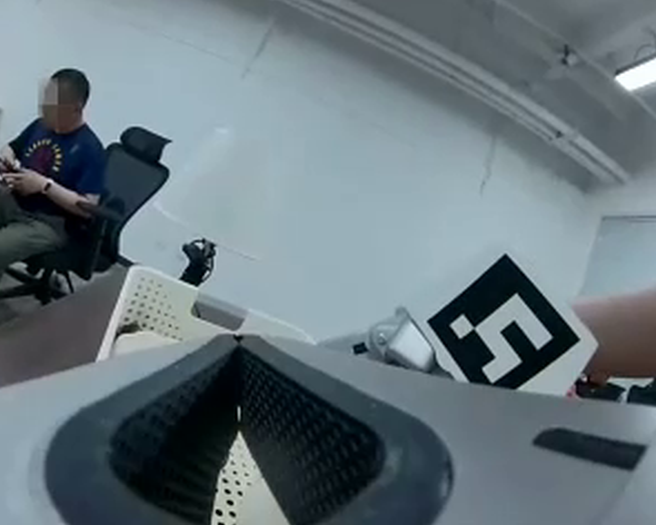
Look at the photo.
<question>Depth of the spot at pixel (1,308) from the viewer?
1) 1.16 meters
2) 0.54 meters</question>
<answer>1)</answer>
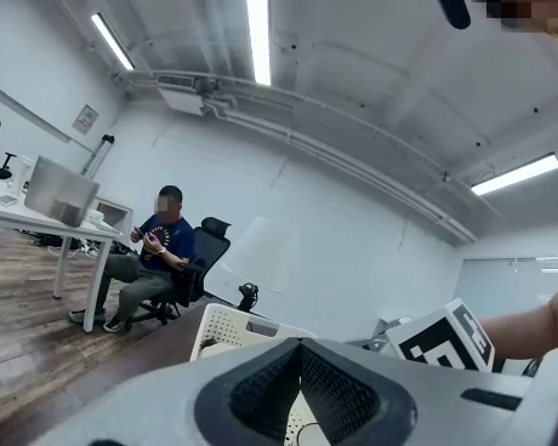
<question>Depth of the spot at pixel (320,125) from the viewer?
1) 1.86 meters
2) 2.99 meters</question>
<answer>2)</answer>
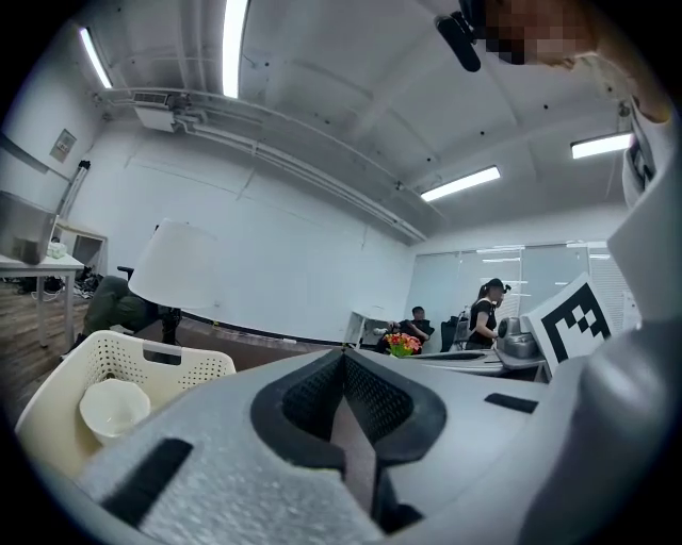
<question>Depth of the spot at pixel (355,179) from the viewer?
1) 2.90 meters
2) 1.39 meters
3) 6.07 meters</question>
<answer>1)</answer>
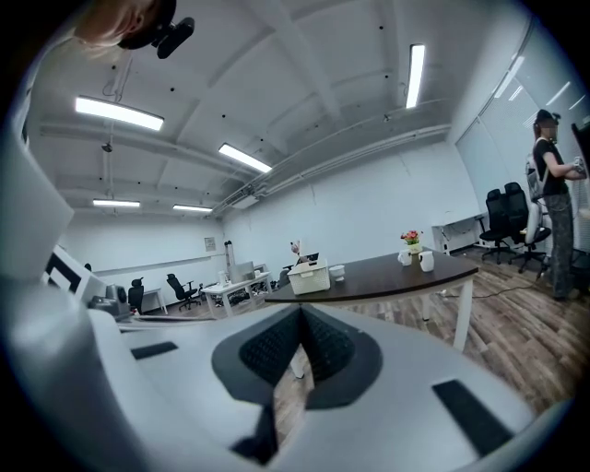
<question>Depth of the spot at pixel (388,259) from the viewer?
1) 3.04 meters
2) 1.76 meters
3) 1.02 meters
4) 5.25 meters</question>
<answer>3)</answer>
